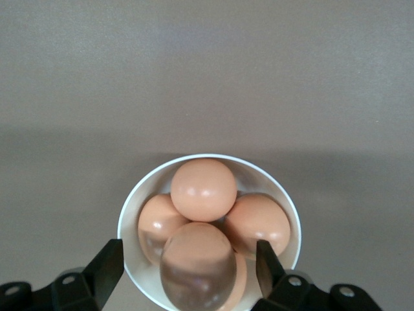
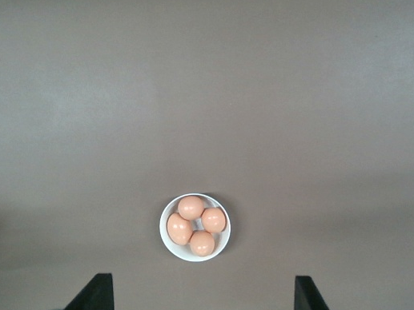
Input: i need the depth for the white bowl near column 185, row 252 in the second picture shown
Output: 52.9cm
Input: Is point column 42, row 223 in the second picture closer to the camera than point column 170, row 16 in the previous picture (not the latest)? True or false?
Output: false
